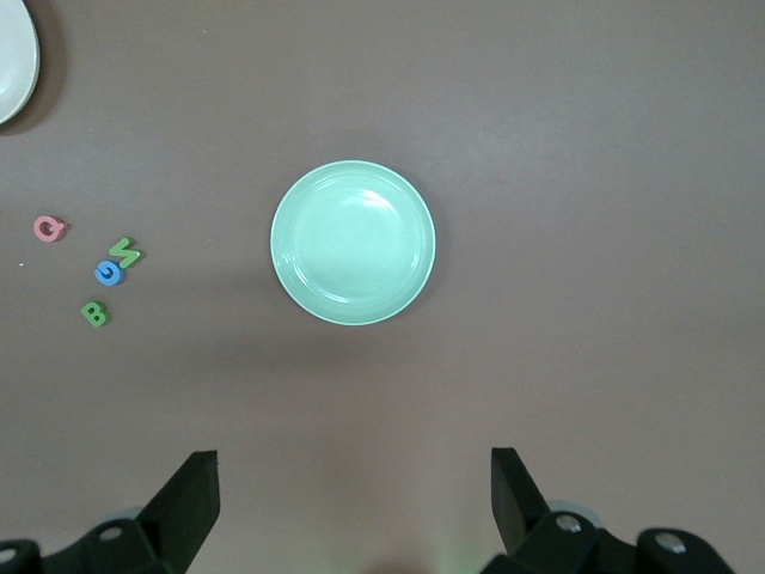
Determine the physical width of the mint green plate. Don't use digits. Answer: one hundred ninety-seven millimetres
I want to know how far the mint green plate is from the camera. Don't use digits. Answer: five hundred seventy-five millimetres
